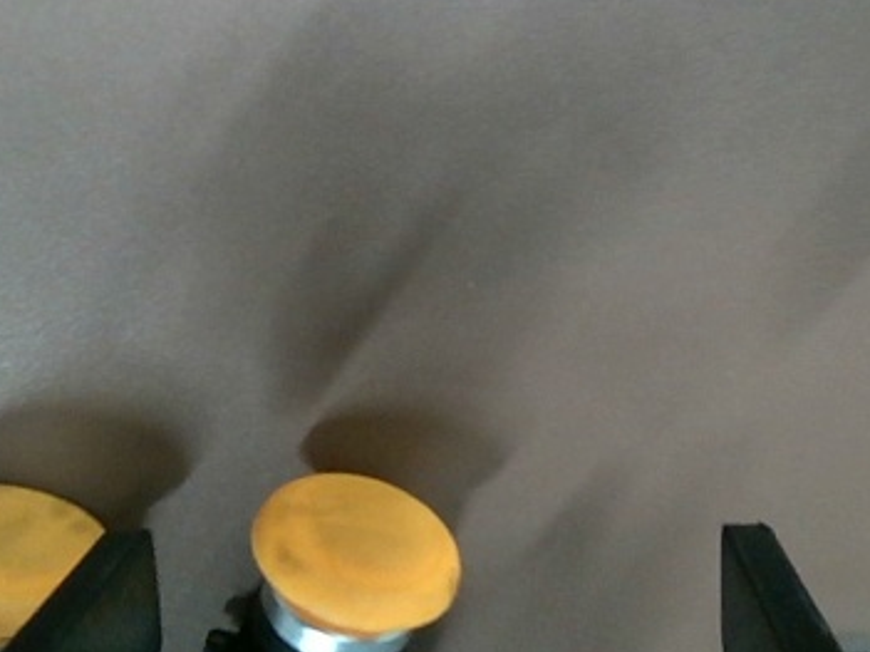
The straight-line distance between the gripper tips and the black-bodied yellow-capped button at (353, 551) is 16 millimeters.
